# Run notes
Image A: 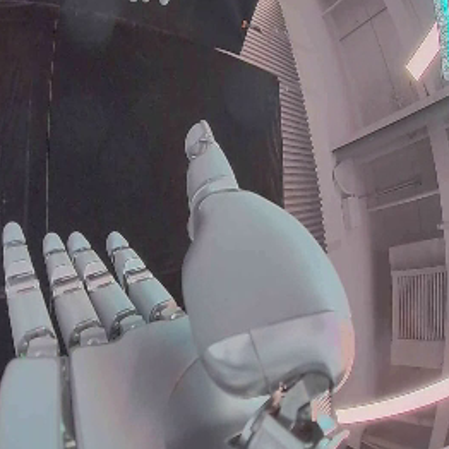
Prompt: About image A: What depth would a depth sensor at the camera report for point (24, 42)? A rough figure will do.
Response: 44 centimeters

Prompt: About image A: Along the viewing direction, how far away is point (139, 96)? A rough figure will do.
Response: 73 centimeters

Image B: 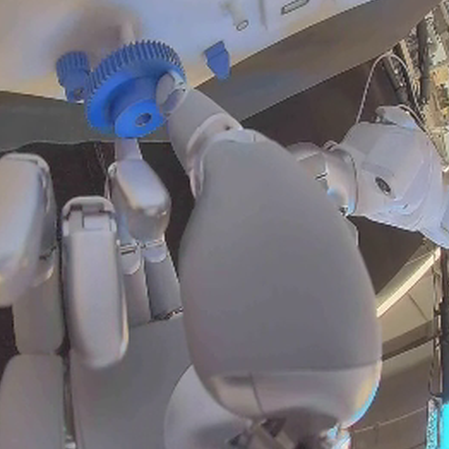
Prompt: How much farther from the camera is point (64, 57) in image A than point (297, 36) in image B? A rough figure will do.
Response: 32 centimeters

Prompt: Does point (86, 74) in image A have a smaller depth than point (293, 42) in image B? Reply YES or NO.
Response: NO

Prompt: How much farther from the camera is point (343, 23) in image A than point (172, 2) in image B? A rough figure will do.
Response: 187 centimeters

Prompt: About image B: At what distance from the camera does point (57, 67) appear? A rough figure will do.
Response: 10 centimeters

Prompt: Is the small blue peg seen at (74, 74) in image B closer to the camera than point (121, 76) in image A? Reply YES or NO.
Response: YES

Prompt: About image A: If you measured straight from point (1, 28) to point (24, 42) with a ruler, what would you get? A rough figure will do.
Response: 9 centimeters

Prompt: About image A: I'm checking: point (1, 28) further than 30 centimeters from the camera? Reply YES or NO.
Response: YES

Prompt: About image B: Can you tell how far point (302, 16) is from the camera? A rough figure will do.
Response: 16 centimeters

